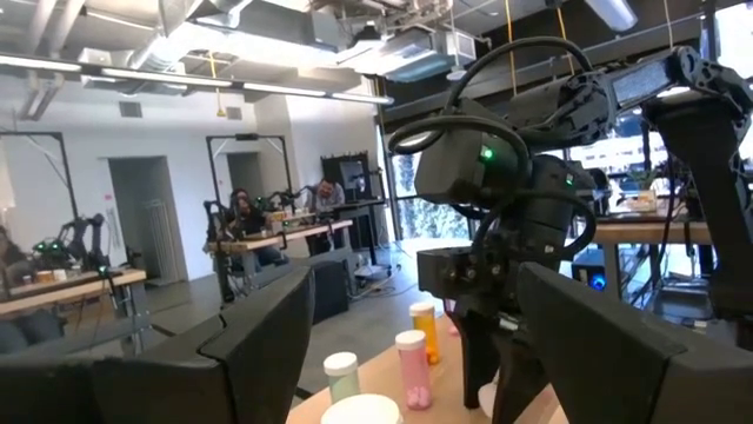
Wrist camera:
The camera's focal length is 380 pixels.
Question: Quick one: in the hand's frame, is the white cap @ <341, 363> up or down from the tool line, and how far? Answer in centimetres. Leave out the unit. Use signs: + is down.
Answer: 15.8

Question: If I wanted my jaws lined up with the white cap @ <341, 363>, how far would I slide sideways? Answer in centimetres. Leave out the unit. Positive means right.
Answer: -4.1

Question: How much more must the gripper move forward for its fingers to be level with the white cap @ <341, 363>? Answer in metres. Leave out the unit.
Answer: 0.147

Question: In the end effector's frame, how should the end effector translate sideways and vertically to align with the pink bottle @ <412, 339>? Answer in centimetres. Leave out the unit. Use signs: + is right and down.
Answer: (1.7, 16.0)

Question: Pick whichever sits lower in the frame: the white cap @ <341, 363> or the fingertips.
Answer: the white cap @ <341, 363>

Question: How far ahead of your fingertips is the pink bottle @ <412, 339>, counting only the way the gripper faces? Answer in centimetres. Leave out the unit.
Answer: 18.0

